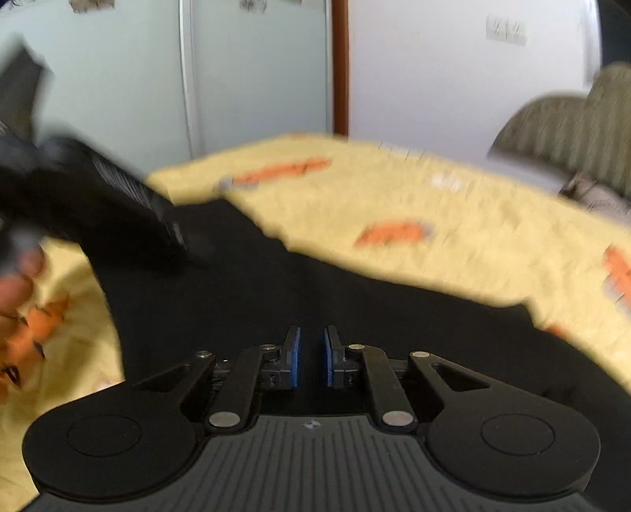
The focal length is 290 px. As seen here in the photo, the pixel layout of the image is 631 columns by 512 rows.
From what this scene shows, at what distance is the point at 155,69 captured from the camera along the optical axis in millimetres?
588

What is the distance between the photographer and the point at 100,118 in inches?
20.99

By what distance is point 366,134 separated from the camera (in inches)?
52.99

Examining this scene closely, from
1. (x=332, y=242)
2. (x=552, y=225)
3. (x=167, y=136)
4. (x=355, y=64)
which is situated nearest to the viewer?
(x=332, y=242)

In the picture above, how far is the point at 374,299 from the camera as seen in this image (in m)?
0.19

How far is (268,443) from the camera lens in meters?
0.05

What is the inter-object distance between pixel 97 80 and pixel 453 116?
1282 mm

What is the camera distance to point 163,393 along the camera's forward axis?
0.199ft

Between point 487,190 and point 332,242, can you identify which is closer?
point 332,242

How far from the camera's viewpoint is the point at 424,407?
0.223 ft

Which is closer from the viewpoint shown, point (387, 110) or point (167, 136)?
point (167, 136)

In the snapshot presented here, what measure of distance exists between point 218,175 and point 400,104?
3.427 feet

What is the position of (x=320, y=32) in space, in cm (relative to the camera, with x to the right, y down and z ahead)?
(1.8, -104.3, 102.6)

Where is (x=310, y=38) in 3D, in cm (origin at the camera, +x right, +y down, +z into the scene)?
(-2.7, -97.3, 99.8)

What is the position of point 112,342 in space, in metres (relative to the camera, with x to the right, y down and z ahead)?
(-0.161, 0.063, 0.184)

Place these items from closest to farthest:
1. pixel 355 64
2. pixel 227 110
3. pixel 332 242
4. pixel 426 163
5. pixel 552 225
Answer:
1. pixel 332 242
2. pixel 552 225
3. pixel 426 163
4. pixel 227 110
5. pixel 355 64

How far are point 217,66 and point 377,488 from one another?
1.03 metres

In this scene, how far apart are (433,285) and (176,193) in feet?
1.27

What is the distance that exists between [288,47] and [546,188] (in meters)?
1.20

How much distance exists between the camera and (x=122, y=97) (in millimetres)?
555

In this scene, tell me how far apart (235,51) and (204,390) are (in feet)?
3.44

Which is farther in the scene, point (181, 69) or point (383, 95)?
point (383, 95)

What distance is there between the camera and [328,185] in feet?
1.46
